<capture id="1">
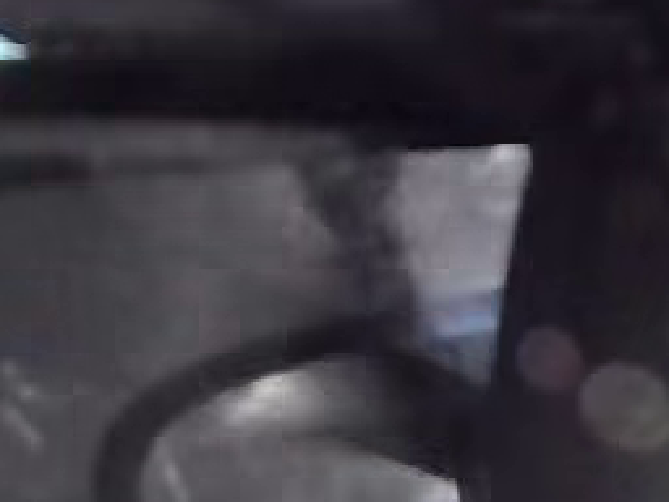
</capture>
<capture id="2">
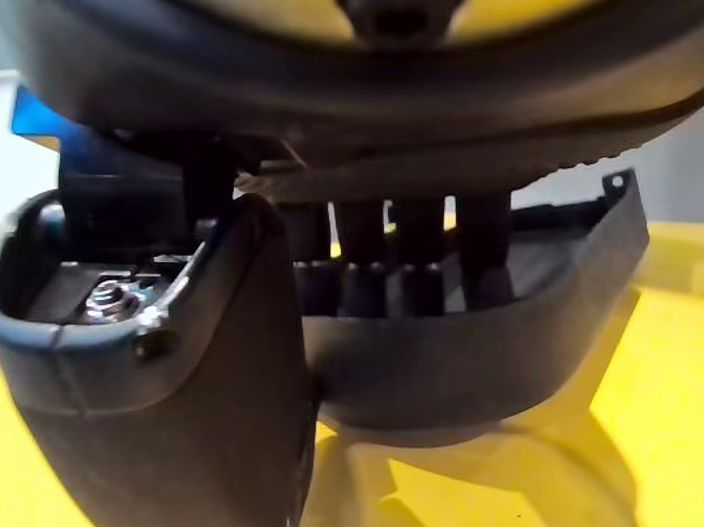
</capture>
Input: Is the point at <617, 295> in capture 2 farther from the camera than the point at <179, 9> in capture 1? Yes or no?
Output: yes
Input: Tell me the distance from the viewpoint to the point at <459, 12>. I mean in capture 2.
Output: 42 millimeters
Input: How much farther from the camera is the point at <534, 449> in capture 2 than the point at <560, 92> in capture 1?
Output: 69 millimeters
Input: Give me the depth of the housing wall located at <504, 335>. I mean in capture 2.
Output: 108 millimeters
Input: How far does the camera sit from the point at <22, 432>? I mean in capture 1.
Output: 71 millimeters
